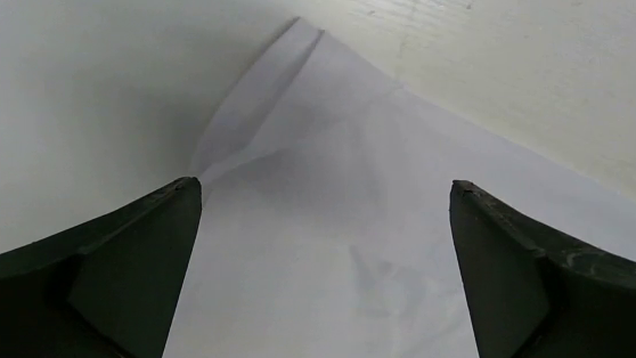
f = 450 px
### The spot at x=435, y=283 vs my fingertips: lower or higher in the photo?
Lower

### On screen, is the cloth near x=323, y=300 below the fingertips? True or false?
True

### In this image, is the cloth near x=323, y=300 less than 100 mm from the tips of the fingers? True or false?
False

